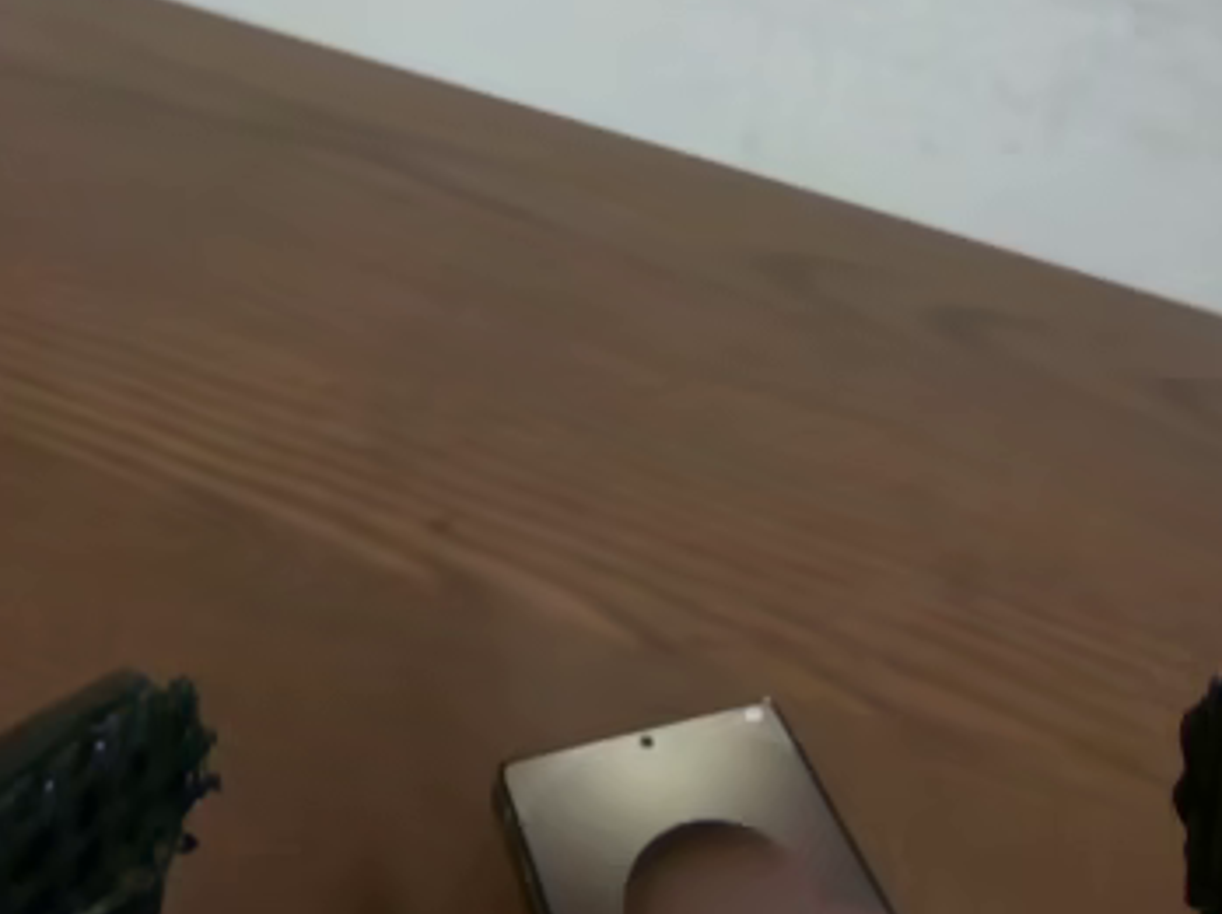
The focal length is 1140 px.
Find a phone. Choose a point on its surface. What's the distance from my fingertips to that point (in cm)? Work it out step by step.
Where the fingertips would meet: at (683, 740), depth ~ 9.5 cm
Phone: at (691, 863), depth ~ 26.3 cm
Ahead = object depth - fingertip depth = 26.3 - 9.5 = 16.8 cm
Right of the fingertips ~ 0.0 cm
Down from the fingertips ~ 8.8 cm
Straight-line distance = sqrt(ahead**2 + right**2 + down**2) = sqrt(16.8**2 + 0.0**2 + 8.8**2) = 19.0 cm
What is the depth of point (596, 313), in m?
0.47
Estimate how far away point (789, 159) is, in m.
0.62
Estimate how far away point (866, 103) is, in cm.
60.1
